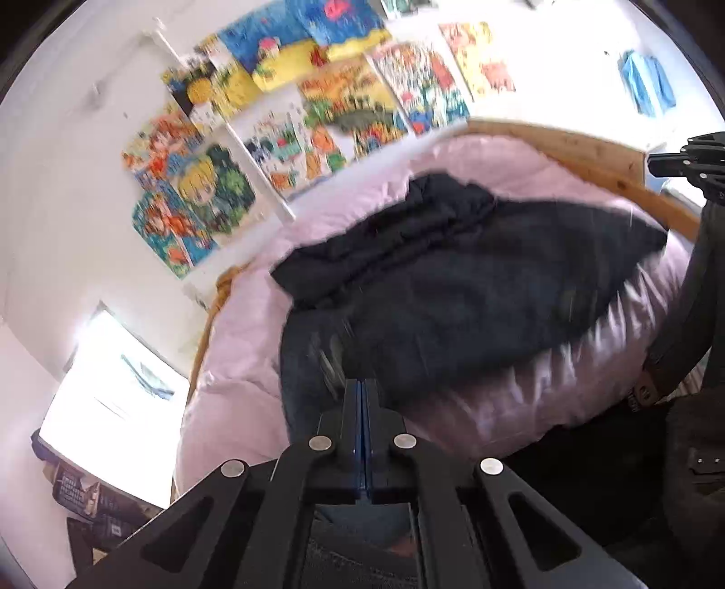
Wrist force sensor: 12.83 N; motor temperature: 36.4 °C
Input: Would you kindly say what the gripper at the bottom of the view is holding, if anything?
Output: The gripper does not appear to be holding anything.
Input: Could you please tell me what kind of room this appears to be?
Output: It appears to be a bedroom.
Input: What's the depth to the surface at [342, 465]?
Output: That's 7.1 centimetres.
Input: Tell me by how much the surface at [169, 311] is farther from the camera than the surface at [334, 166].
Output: Approximately 23.8 centimetres.
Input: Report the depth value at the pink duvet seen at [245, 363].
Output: Maybe 40.6 centimetres.
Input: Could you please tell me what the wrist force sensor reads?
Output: The wrist force sensor reads 12.83 N.
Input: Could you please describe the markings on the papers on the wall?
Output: Colourful cartoon-like pictures
